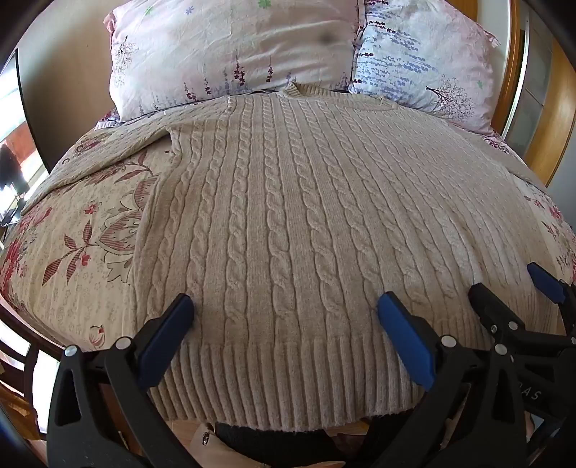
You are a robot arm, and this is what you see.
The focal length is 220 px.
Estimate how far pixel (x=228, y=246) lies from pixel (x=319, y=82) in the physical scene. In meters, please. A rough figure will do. 0.38 m or so.
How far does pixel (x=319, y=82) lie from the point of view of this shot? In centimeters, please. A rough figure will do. It's roughly 35 cm from the lens.
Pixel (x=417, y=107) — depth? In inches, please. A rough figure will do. The depth is 14 in.
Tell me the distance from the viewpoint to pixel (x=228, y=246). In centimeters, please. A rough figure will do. Its depth is about 13 cm.
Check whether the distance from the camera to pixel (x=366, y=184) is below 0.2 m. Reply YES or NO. YES
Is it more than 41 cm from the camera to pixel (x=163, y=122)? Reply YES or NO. NO
